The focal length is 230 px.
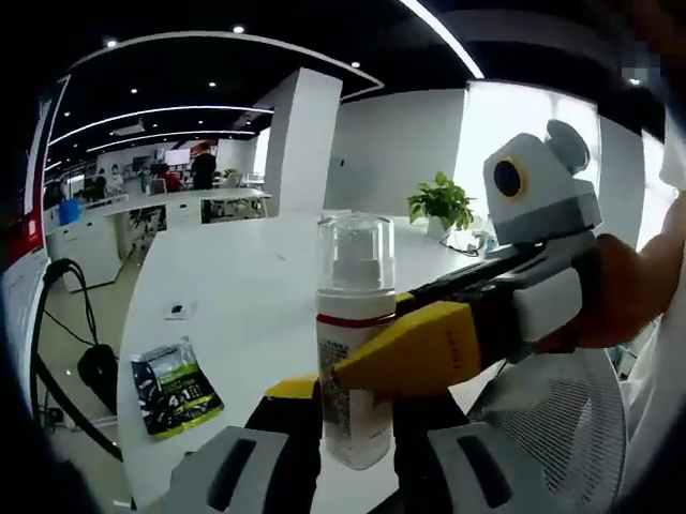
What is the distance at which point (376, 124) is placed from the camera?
2932 mm

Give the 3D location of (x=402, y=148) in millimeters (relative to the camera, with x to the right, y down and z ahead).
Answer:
(670, -1674, 2739)

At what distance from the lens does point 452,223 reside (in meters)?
1.088

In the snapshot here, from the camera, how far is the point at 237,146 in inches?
179.79

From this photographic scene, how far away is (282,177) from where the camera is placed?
2.548 m

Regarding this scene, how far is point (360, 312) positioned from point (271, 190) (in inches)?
122.33

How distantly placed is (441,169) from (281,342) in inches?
109.32

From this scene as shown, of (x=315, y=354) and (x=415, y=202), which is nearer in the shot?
(x=315, y=354)

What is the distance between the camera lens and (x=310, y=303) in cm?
44.2

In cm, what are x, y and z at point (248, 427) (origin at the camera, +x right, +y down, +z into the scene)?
(-3.8, 5.6, 6.0)

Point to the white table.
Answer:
[247,289]

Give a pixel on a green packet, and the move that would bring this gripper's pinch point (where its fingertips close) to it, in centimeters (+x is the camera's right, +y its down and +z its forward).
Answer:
[175, 388], offset (-22.3, 9.9, 6.6)

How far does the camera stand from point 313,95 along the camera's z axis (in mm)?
2257

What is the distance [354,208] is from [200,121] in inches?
192.83

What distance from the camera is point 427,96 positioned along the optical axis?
2300mm

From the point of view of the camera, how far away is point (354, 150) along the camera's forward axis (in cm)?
328.8

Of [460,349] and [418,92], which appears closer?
[460,349]

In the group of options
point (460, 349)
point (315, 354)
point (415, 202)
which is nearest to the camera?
point (460, 349)

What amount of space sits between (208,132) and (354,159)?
4.314 metres
